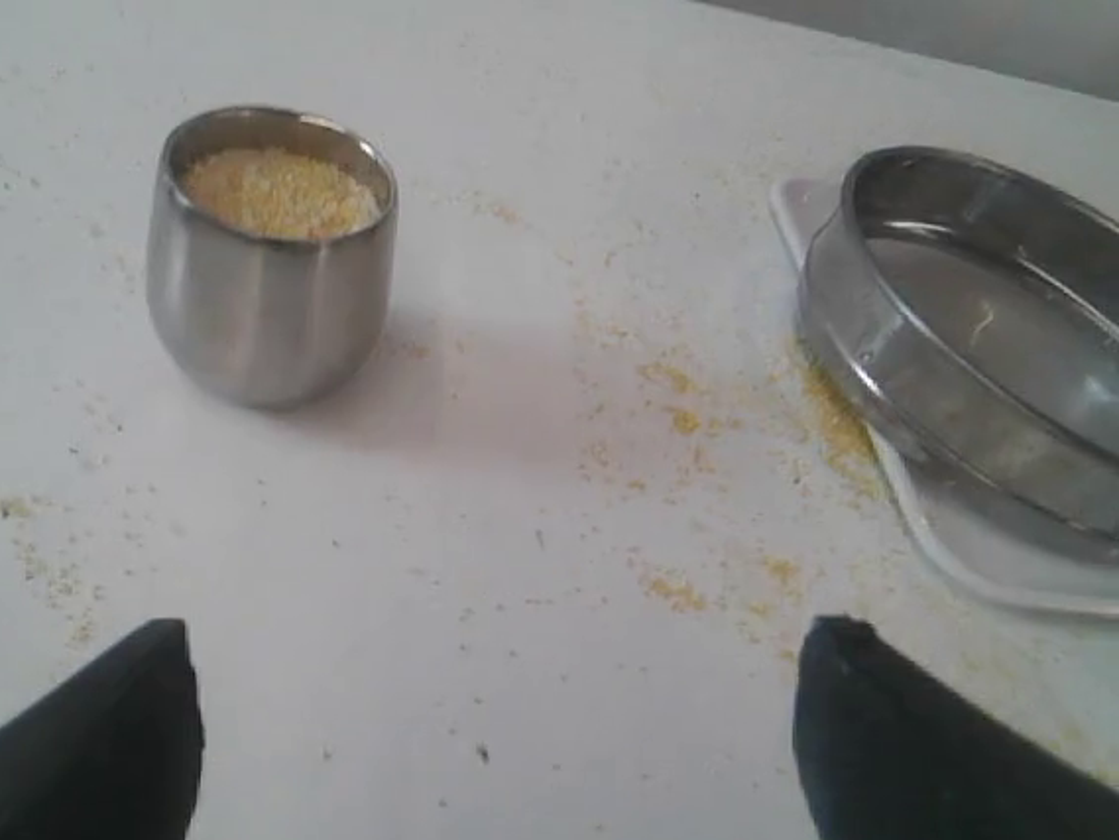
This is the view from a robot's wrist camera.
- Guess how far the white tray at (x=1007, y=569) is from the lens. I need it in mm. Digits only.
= 356
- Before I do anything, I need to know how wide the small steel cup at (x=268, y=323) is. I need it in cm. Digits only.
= 6.9
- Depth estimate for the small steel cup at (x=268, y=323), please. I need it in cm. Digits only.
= 27.3
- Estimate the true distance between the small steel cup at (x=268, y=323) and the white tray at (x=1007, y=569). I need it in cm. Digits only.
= 27.7
